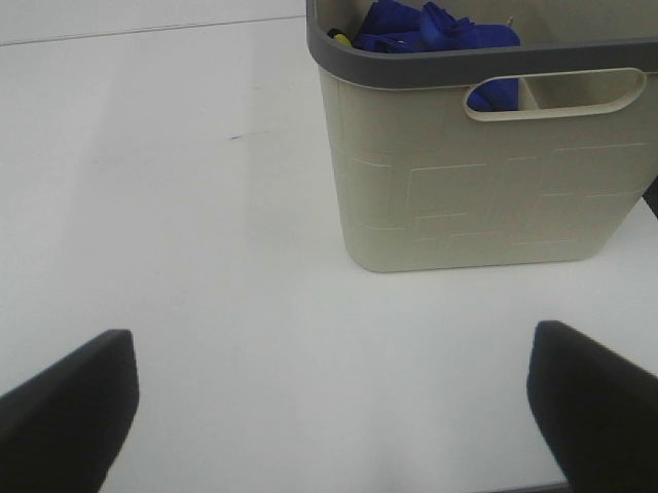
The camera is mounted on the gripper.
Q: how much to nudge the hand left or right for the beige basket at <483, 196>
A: 10.9 centimetres right, approximately.
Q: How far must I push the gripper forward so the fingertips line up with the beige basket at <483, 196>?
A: 23.0 centimetres from the fingertips.
